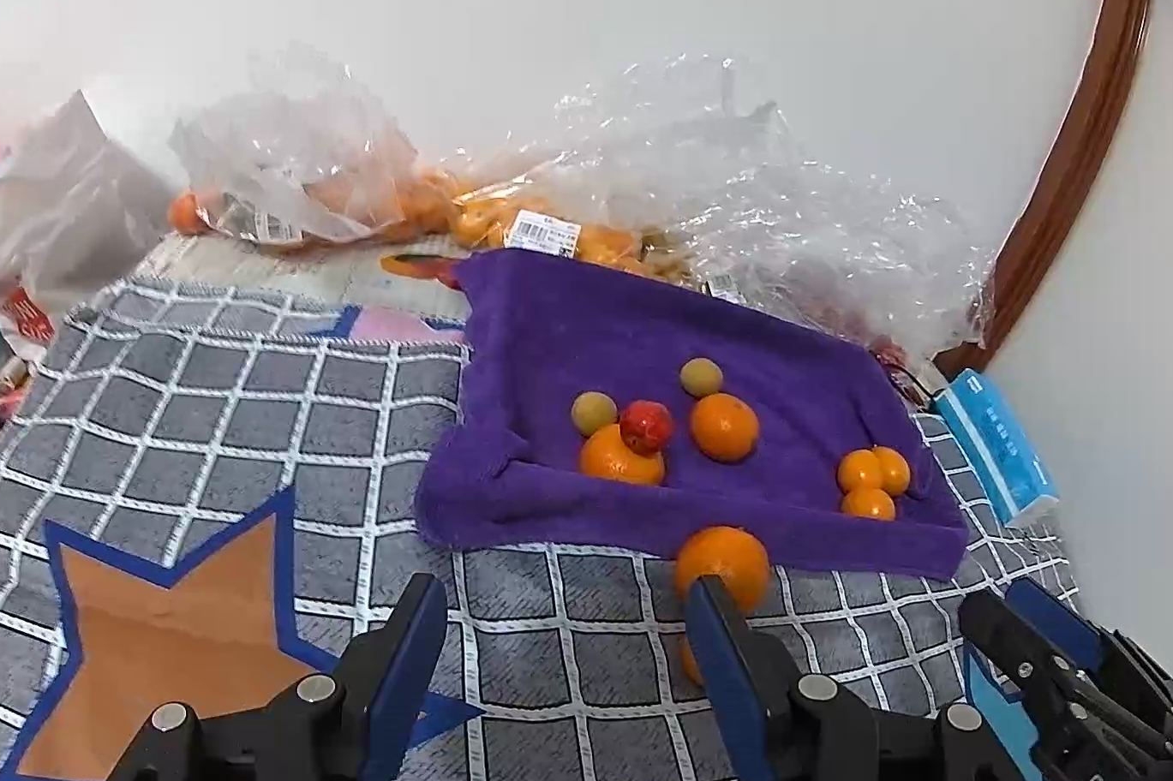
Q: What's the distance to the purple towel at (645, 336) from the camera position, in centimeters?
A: ~37.3 centimeters.
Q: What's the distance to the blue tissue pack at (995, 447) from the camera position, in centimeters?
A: ~37.5 centimeters.
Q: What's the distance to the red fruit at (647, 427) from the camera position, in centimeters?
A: ~22.8 centimeters.
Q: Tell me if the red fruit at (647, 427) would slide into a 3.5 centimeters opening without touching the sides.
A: Yes.
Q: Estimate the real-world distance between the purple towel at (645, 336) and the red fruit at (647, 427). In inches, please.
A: ~6.4 inches.
